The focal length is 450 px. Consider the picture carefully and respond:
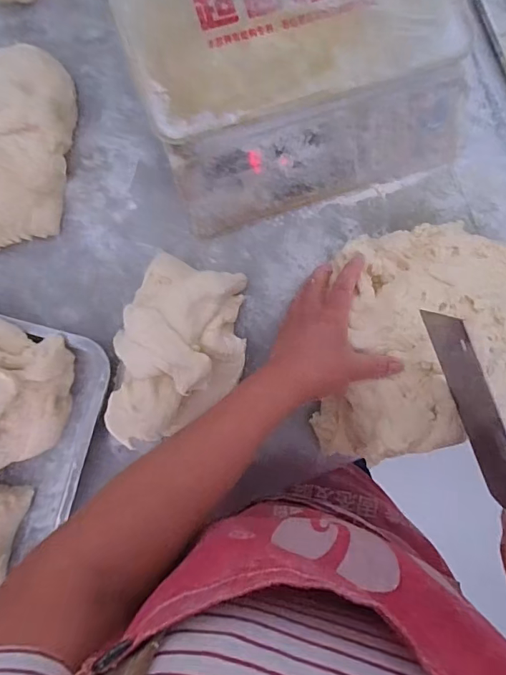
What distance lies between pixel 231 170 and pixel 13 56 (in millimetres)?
252

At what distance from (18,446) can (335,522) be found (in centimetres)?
32.9

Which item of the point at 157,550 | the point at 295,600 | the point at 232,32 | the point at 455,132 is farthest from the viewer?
the point at 455,132

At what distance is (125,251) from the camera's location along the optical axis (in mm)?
531

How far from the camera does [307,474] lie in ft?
1.730

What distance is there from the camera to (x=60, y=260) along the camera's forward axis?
53.3 centimetres

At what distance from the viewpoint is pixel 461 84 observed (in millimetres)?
447

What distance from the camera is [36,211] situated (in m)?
0.498

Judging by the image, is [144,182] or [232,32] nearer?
[232,32]

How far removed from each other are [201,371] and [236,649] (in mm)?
245

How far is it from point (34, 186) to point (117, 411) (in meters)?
0.251

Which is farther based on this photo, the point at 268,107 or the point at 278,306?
the point at 278,306

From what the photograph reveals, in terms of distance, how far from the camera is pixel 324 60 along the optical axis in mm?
421

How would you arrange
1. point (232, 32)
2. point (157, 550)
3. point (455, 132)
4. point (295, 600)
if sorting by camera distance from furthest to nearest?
point (455, 132) > point (232, 32) > point (157, 550) > point (295, 600)

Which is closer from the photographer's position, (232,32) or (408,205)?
(232,32)

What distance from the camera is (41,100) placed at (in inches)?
18.25

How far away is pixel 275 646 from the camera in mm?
230

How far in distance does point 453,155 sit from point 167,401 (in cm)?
43.2

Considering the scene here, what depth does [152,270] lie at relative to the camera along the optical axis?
49.0 centimetres

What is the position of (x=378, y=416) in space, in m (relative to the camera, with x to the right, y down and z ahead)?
(0.125, 0.077, 0.436)

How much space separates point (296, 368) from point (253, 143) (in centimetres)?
23.8

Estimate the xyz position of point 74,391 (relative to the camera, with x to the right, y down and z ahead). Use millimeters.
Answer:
(-197, 58, 526)

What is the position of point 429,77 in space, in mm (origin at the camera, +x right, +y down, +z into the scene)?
(184, -271, 435)
